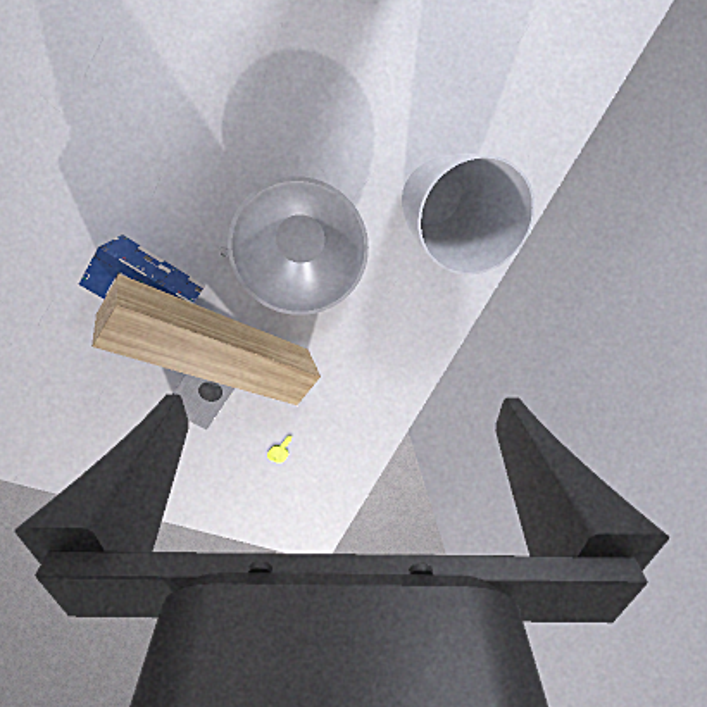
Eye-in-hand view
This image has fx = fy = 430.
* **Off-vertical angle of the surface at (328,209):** 45°
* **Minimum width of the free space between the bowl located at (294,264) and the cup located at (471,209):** 3.7 cm
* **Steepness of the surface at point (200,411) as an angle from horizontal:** 0°
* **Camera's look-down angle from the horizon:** 62°
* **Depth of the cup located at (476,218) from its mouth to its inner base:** 12.9 cm
